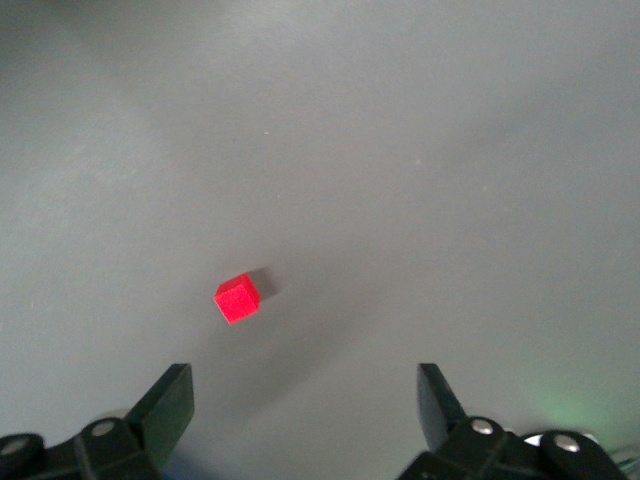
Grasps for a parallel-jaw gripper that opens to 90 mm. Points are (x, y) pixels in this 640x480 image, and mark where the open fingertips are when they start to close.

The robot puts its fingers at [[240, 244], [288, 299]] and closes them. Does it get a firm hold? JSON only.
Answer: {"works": false, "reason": "misses"}

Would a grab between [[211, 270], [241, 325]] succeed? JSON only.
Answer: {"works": true}

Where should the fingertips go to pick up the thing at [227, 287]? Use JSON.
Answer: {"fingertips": [[211, 305], [265, 279]]}

